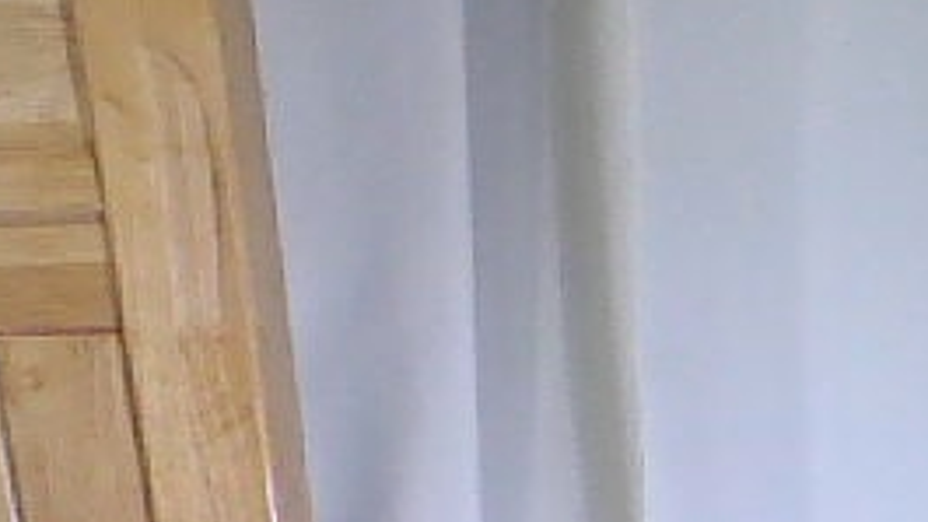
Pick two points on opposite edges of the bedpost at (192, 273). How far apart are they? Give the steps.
Physical size ~ 7.1 cm
Opposite edges: (117, 283), (277, 263)
Size in the image = sqrt((277 - 117)**2 + (283 - 263)**2) = 161 px
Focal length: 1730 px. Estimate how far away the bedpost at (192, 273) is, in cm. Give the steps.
Depth = focal length * physical size / size in the image = 1730 * 7.1 / 161 = 76.3 cm
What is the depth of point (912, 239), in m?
0.848
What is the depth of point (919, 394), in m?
0.866
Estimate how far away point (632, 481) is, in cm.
83.3
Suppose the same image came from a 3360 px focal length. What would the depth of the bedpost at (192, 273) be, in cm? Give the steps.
Depth = focal length * physical size / size in the image = 3360 * 7.1 / 161 = 148.2 cm
